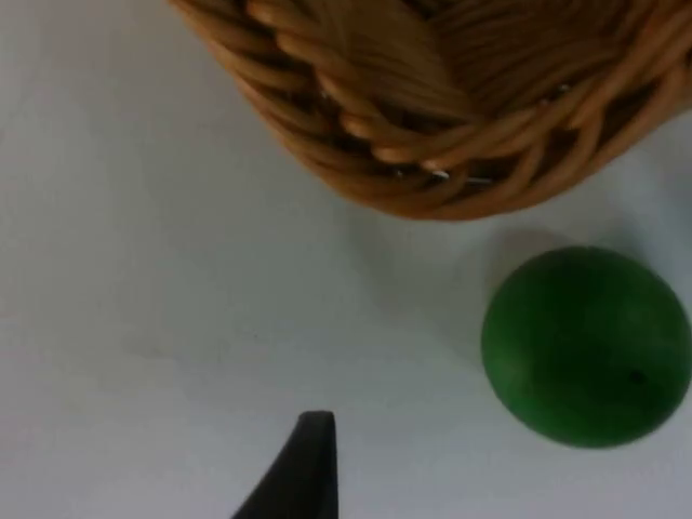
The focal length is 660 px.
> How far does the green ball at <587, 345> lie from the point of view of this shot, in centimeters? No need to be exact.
I'd say 13 centimeters.
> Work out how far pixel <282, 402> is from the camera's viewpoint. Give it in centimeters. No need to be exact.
Estimated at 17 centimeters.
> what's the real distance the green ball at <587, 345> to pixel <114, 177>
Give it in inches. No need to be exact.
I'd say 4 inches.
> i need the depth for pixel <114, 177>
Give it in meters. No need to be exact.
I'd say 0.16 meters.
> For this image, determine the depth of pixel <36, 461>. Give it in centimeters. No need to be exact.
17 centimeters, roughly.
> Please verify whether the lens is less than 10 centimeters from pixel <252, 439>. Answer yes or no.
no
